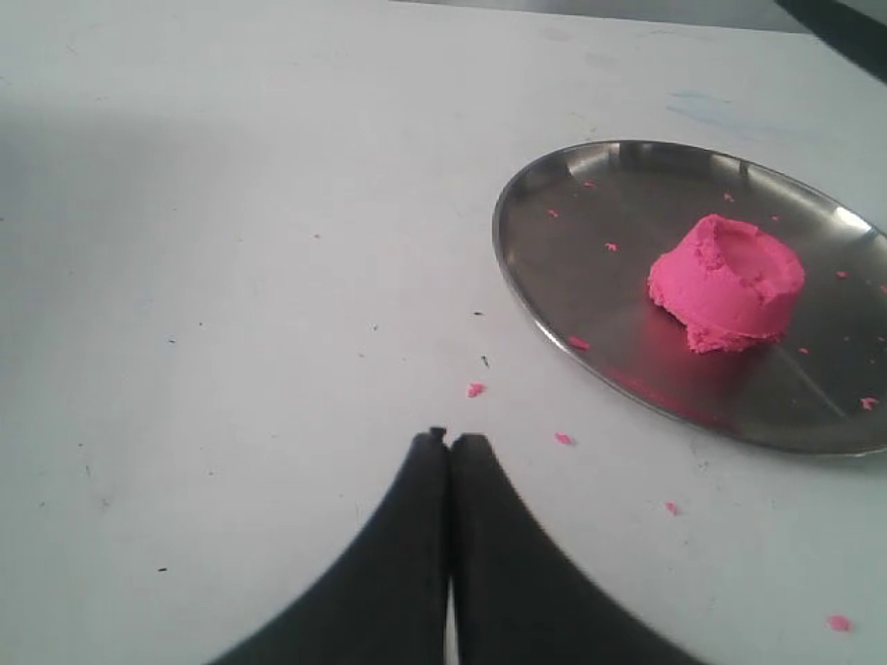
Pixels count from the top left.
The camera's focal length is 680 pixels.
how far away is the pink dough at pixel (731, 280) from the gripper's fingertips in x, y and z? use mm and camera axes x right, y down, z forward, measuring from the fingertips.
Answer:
139, -42, 215
